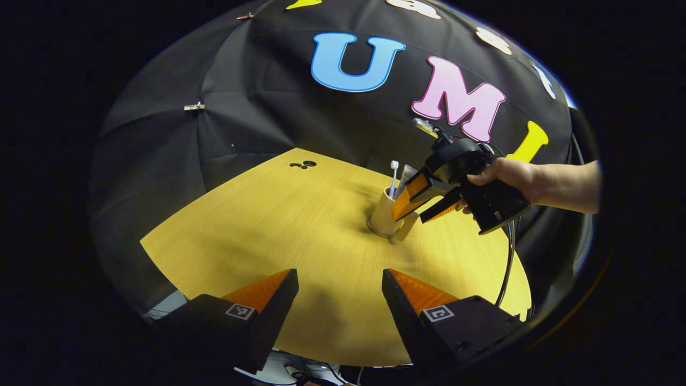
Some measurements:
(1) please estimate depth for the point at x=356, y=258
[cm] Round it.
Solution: The camera is 32 centimeters from the point at x=356, y=258.
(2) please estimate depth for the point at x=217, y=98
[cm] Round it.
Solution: The camera is 45 centimeters from the point at x=217, y=98.
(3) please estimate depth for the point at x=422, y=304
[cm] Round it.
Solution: The camera is 8 centimeters from the point at x=422, y=304.
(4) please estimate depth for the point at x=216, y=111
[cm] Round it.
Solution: The camera is 48 centimeters from the point at x=216, y=111.
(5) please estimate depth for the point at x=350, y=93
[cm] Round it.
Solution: The camera is 52 centimeters from the point at x=350, y=93.
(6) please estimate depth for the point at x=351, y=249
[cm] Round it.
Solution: The camera is 34 centimeters from the point at x=351, y=249.
